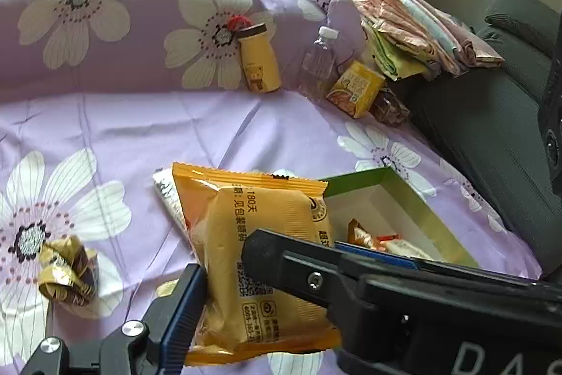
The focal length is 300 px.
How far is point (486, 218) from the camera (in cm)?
56.8
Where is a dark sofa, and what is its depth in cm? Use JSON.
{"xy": [497, 110], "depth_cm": 66.9}
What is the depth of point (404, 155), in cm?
63.2
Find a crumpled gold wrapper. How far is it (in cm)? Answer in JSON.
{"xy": [67, 271], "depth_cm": 18.9}
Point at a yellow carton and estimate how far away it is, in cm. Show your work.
Pixel: (356, 87)
Edges: (339, 77), (373, 101)
Apparent size = √((373 - 339)² + (101 - 77)²) = 42 px
Actual size ≈ 9.5 cm
Depth = focal length × actual size / apparent size = 300 × 9.5 / 42 = 67.9 cm
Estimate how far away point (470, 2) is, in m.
0.91
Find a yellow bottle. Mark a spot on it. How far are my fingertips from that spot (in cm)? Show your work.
Where the fingertips would meet: pixel (278, 273), depth ≈ 13.1 cm
Yellow bottle: pixel (258, 58), depth ≈ 55.3 cm
Ahead = object depth - fingertip depth = 55.3 - 13.1 = 42.2 cm
Right of the fingertips ≈ -4.1 cm
Down from the fingertips ≈ -30.5 cm
Distance = √(ahead² + right² + down²) = √(42.2² + (-4.1)² + (-30.5)²) = 52.2 cm
